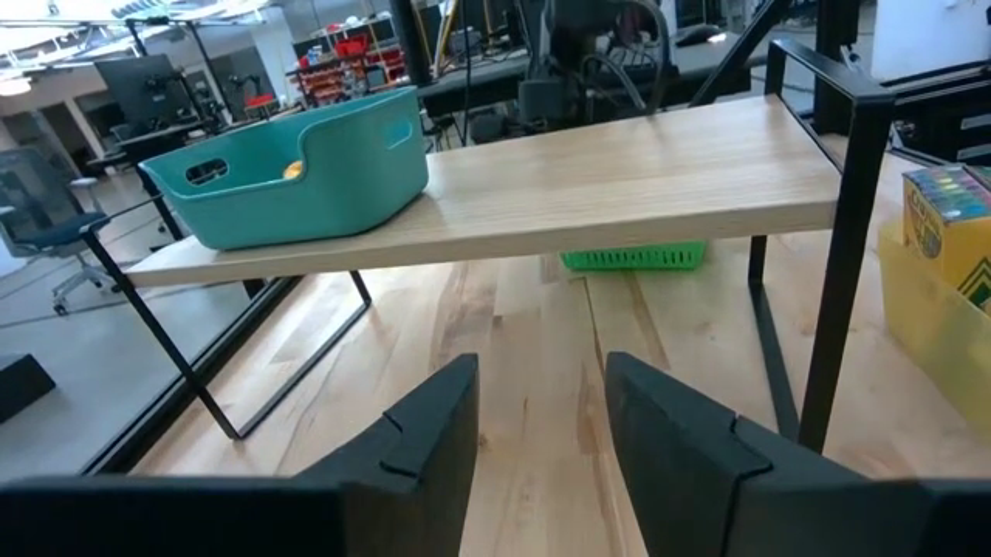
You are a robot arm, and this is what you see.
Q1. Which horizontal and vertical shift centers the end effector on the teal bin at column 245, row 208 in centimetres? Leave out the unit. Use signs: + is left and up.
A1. 15.2, 0.0

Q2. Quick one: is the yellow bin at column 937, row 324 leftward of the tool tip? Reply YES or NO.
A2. NO

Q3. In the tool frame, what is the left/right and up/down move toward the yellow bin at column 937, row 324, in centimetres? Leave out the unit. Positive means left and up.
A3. -21.7, -5.3

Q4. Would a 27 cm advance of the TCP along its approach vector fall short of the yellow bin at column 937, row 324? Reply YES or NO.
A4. NO

